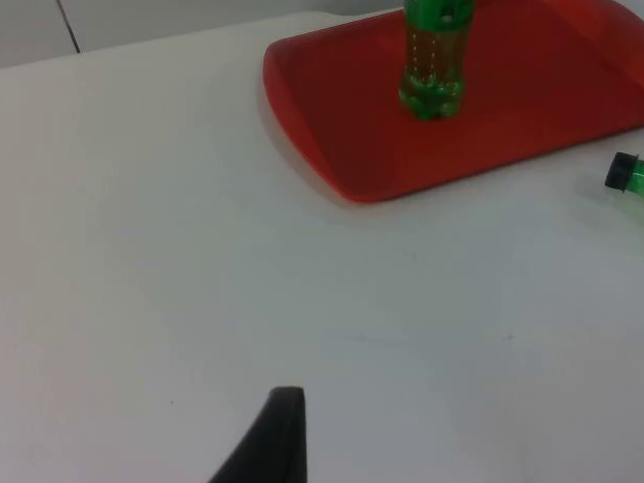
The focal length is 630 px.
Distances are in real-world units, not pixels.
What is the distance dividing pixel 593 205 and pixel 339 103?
0.25 metres

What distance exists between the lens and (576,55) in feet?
2.19

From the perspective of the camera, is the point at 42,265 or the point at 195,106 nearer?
the point at 42,265

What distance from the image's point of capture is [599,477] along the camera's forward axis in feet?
1.27

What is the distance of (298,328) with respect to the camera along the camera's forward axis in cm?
46.6

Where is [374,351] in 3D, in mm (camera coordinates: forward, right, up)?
(450, 38, -79)

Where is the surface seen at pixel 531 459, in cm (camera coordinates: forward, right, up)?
(39.6, 13.0, -13.6)

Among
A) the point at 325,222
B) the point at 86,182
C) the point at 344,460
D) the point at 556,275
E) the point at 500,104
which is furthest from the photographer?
the point at 500,104

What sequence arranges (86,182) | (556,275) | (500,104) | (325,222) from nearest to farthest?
(556,275)
(325,222)
(86,182)
(500,104)

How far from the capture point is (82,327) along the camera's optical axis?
1.553 feet

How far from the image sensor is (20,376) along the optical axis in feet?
1.47

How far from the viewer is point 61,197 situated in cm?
56.3

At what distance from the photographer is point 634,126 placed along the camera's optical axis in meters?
0.59

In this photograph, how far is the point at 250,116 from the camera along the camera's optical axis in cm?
62.7

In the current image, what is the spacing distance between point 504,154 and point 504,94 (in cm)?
8.9

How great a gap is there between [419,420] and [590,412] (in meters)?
0.11

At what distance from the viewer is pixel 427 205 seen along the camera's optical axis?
540 millimetres

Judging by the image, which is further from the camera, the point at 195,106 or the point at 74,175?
the point at 195,106

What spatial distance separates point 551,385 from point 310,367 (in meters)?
0.16

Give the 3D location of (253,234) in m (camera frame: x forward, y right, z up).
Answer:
(0.527, -0.057, 0.006)

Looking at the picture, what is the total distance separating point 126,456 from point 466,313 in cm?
25.4

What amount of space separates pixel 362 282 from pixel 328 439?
0.424ft

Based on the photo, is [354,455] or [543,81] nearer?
[354,455]
